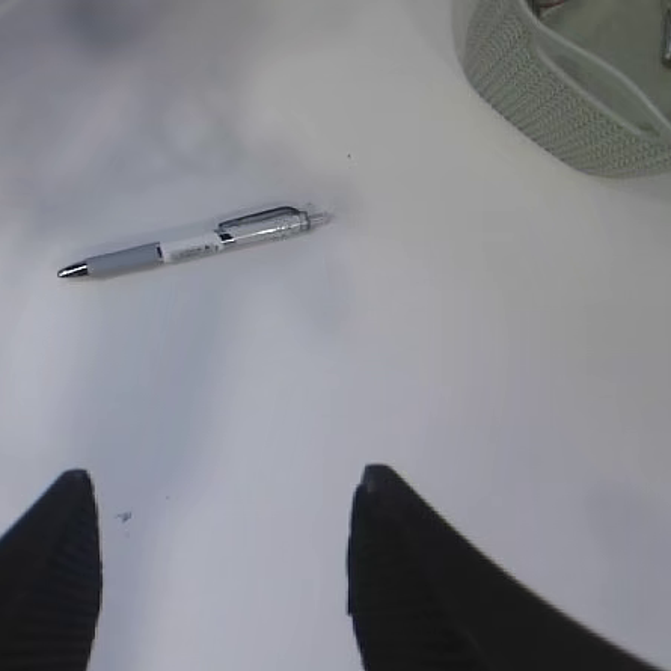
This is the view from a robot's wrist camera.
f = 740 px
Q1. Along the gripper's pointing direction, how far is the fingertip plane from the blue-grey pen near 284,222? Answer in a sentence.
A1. The gripper's remaining advance to be level with the blue-grey pen near 284,222 is 29.0 centimetres.

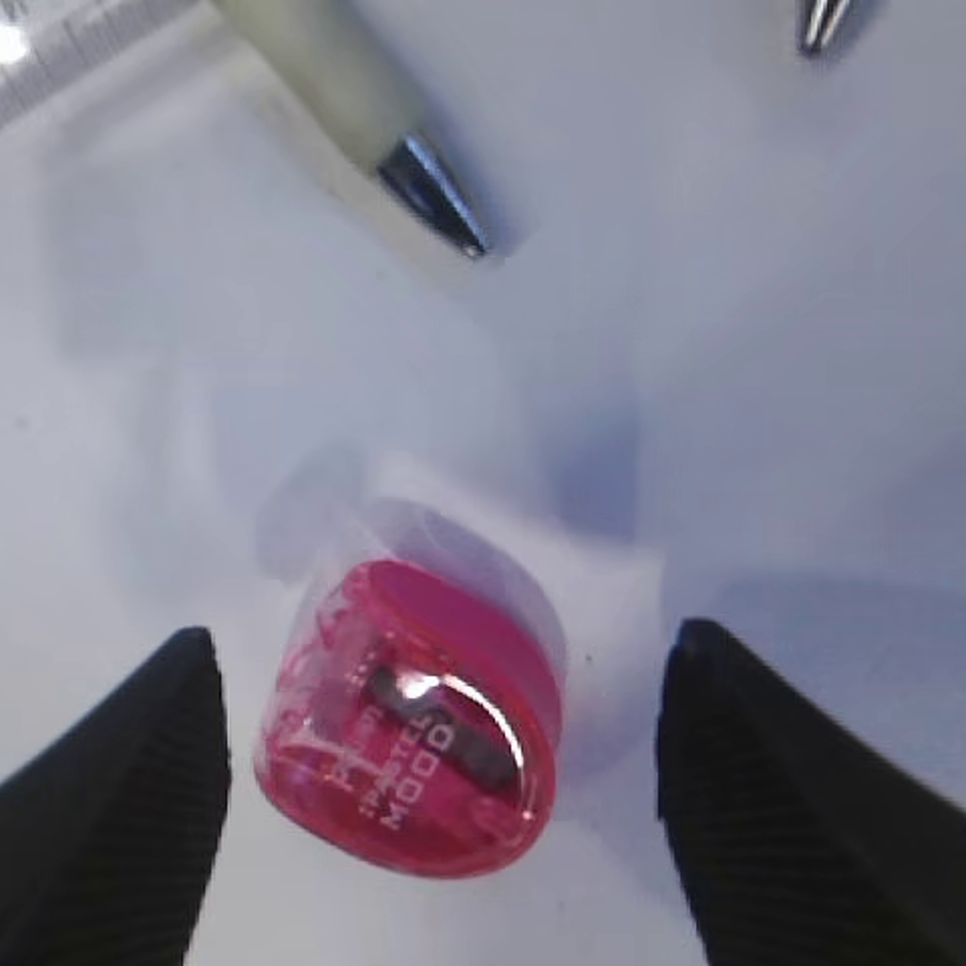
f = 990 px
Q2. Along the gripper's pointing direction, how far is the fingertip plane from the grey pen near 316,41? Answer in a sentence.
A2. The gripper's remaining advance to be level with the grey pen near 316,41 is 2.6 centimetres.

